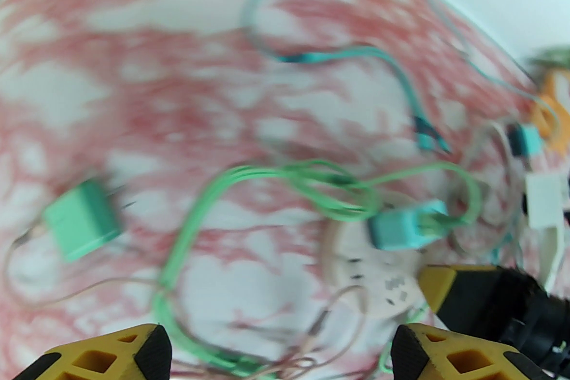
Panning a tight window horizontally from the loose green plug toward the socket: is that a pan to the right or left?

right

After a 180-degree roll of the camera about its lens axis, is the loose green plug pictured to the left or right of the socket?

right

